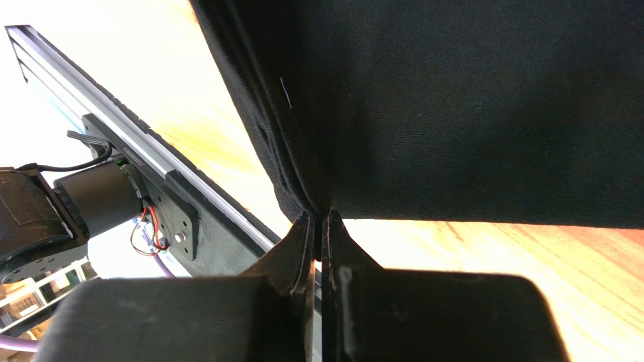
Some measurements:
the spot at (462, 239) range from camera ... 0.139 metres
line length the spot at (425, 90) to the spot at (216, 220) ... 0.210 metres
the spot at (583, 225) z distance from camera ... 0.106 metres
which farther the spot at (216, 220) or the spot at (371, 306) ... The spot at (216, 220)
